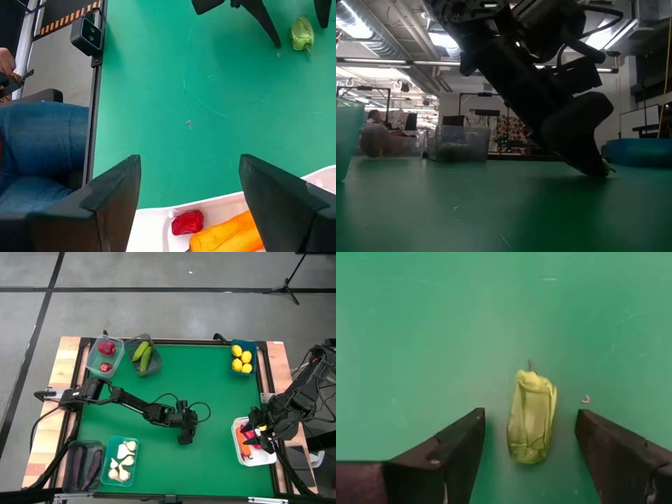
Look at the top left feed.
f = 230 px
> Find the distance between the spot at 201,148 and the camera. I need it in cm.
It's 28 centimetres away.
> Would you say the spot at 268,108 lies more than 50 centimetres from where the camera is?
No
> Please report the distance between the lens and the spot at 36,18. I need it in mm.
2383 millimetres, roughly.
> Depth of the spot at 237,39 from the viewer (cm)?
Its depth is about 30 centimetres.
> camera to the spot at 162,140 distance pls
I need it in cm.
That's 30 centimetres.
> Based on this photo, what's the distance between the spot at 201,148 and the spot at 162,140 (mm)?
Around 56 millimetres, point to point.
